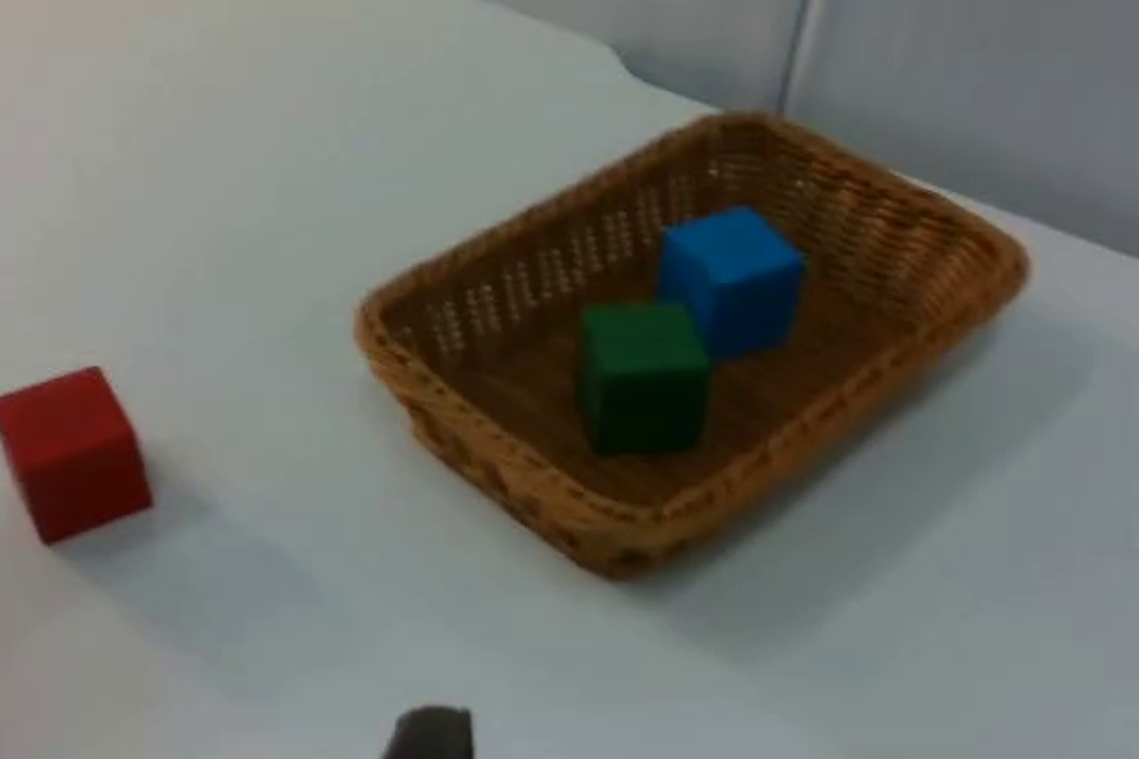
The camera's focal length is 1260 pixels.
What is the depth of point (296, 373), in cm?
63.4
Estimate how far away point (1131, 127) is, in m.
0.705
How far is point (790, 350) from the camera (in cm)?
63.6
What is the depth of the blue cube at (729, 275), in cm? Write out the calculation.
True span ≈ 7.0 cm
Opposite edges: (712, 215), (750, 350)
Span in the image = √((750 - 712)² + (350 - 215)²) = 140 px
Depth = focal length × true span / span in the image = 1260 × 7.0 / 140 = 63.0 cm
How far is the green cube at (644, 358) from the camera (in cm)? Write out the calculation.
True span ≈ 6.7 cm
Opposite edges: (644, 305), (644, 451)
Span in the image = 451 - 305 = 146 px
Depth = focal length × true span / span in the image = 1260 × 6.7 / 146 = 57.8 cm
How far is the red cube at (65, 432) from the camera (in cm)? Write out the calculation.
True span ≈ 6.6 cm
Opposite edges: (47, 381), (99, 523)
Span in the image = √((99 - 47)² + (523 - 381)²) = 151 px
Depth = focal length × true span / span in the image = 1260 × 6.6 / 151 = 55.1 cm
